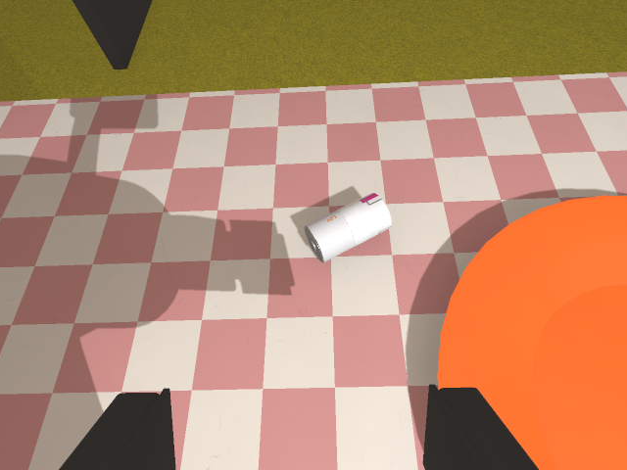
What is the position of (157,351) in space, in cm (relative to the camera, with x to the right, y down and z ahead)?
(-9.2, 6.8, 21.9)

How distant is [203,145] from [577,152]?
28.5 cm

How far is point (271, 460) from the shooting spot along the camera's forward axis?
0.618 feet

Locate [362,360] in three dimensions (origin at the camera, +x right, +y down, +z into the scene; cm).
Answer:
(2.8, 7.1, 20.9)

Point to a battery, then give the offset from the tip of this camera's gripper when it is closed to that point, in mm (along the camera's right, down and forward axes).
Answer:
(348, 226), offset (24, -55, 128)

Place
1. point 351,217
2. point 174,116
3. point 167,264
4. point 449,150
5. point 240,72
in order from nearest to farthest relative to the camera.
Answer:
point 351,217, point 167,264, point 449,150, point 174,116, point 240,72

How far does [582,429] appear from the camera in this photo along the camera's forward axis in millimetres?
183

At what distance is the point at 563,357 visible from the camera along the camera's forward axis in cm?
20.0

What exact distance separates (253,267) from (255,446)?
102 millimetres

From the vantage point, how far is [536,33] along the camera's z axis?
1.702 metres

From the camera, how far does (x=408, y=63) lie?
5.421 ft

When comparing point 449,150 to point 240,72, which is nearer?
point 449,150

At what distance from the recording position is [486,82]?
1.030ft

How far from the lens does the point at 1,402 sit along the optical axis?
0.210m

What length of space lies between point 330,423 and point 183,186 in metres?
0.191

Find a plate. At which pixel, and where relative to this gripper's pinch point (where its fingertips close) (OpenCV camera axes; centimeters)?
[603,334], offset (16.5, 0.6, 10.9)

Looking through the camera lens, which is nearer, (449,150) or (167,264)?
(167,264)

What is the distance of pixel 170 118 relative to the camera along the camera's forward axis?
1.031 feet

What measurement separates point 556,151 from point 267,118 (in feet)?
0.735
